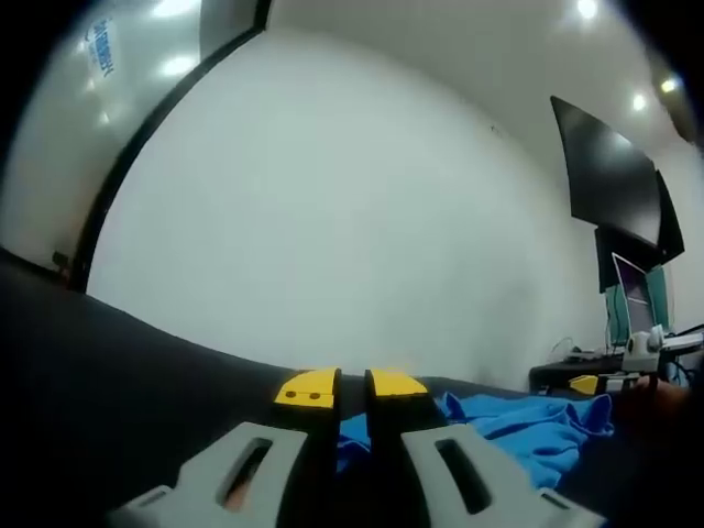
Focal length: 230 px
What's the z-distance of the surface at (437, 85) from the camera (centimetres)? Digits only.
113.1

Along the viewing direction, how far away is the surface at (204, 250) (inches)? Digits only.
20.4

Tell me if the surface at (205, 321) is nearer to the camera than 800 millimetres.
yes

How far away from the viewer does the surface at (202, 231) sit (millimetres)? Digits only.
523

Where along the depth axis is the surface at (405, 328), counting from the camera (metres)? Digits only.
0.685

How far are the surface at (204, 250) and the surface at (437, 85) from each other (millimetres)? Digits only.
1599

